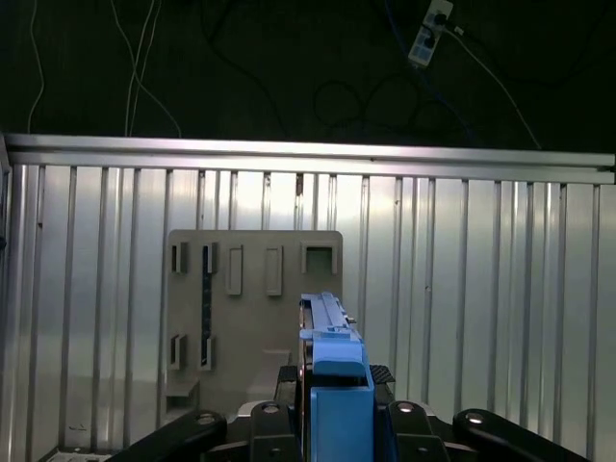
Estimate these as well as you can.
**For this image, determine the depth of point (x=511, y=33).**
approx. 1.29 meters

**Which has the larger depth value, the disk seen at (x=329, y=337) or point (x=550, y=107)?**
point (x=550, y=107)

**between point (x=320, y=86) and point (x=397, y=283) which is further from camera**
point (x=320, y=86)

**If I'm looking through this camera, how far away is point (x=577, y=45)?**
approx. 1.30 meters

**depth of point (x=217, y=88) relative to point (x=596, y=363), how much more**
approx. 0.85 meters

